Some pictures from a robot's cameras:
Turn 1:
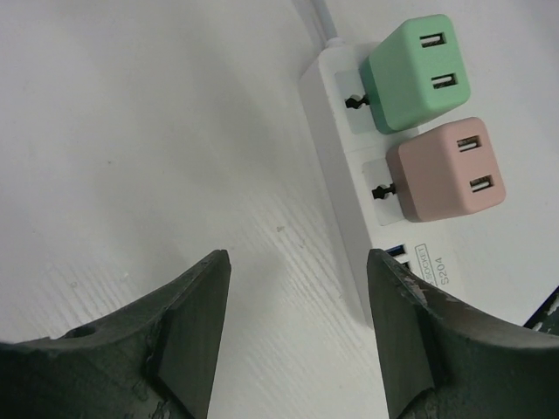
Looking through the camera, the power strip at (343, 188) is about 8.0 inches away.
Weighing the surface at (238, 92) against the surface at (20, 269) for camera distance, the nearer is the surface at (20, 269).
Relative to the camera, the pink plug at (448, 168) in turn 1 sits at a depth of 6.1 inches.
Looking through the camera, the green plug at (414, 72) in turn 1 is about 6.1 inches away.
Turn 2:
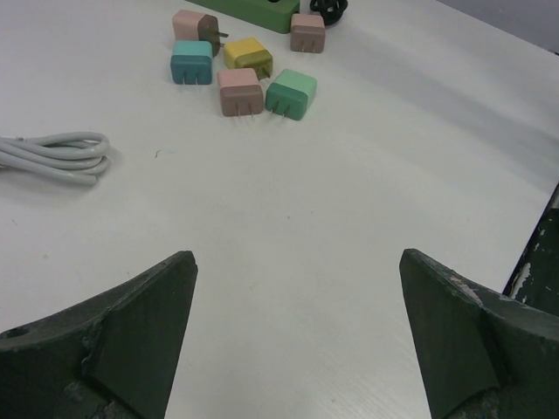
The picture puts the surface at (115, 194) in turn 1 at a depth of 7.4 inches.
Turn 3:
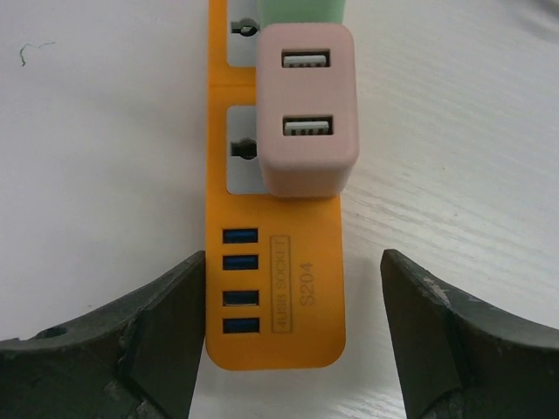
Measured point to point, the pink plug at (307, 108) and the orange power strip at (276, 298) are 2.5 inches apart.
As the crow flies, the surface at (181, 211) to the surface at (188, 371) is 2.9 inches.
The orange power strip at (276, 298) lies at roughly 5.1 inches from the camera.
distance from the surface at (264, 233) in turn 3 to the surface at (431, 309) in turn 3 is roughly 2.5 inches
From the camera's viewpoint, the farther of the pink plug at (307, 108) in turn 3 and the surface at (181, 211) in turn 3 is the surface at (181, 211) in turn 3.
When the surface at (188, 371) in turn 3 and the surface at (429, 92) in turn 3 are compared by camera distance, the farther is the surface at (429, 92) in turn 3.
